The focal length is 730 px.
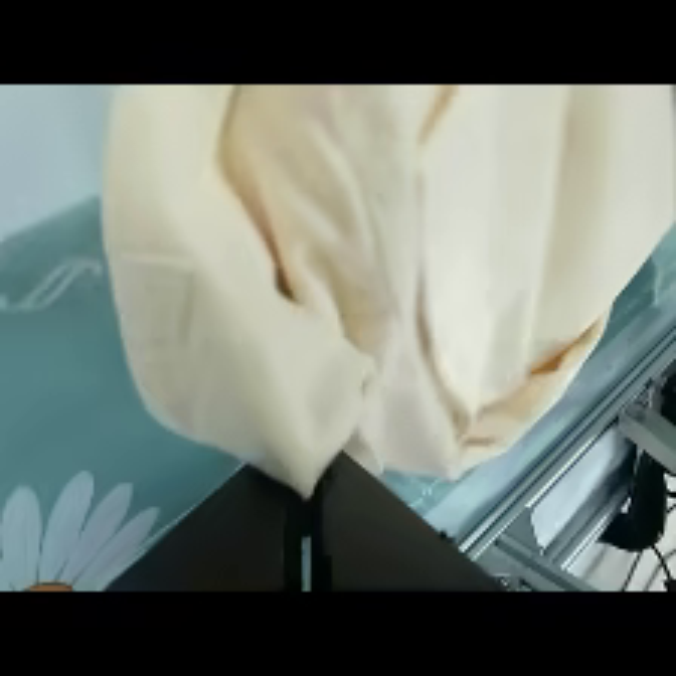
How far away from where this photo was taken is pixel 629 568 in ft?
2.604

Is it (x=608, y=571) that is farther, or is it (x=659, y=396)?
(x=608, y=571)

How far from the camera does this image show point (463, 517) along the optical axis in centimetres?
46.7

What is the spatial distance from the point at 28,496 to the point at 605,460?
1.685 feet

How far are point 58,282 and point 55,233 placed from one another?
0.015m

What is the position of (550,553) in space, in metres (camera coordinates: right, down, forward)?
(0.194, 0.168, 0.595)

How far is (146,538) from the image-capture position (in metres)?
0.282

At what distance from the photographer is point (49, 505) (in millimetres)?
245

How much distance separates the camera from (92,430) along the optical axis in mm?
245

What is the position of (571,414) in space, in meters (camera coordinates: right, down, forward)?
(0.188, 0.048, 0.529)

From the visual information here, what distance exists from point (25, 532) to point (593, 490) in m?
0.514

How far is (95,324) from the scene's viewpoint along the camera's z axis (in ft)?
0.751

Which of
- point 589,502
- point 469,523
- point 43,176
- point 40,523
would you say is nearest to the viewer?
point 43,176

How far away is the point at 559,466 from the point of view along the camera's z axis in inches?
20.48

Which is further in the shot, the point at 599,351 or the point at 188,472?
the point at 599,351

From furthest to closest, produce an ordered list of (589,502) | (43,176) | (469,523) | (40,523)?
(589,502) → (469,523) → (40,523) → (43,176)

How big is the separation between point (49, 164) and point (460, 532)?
0.364 metres

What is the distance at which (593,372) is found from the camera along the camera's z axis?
52.7 centimetres

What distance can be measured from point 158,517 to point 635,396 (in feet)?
1.394

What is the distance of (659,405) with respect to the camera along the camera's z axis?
0.581 meters

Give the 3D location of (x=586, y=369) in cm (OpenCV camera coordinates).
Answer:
(19.4, 1.4, 51.8)

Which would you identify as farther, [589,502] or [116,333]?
[589,502]

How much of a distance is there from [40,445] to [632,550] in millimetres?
610
